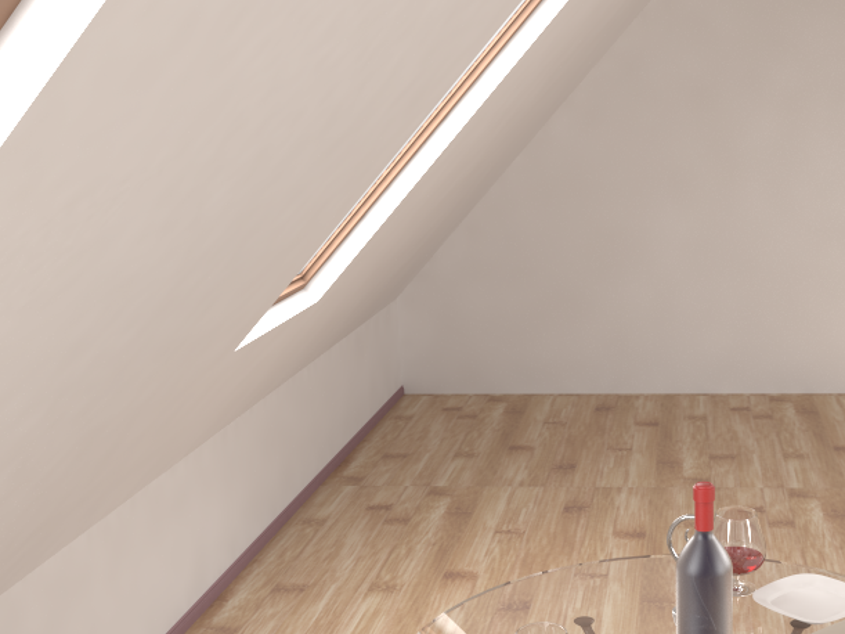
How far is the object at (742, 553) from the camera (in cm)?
276.8
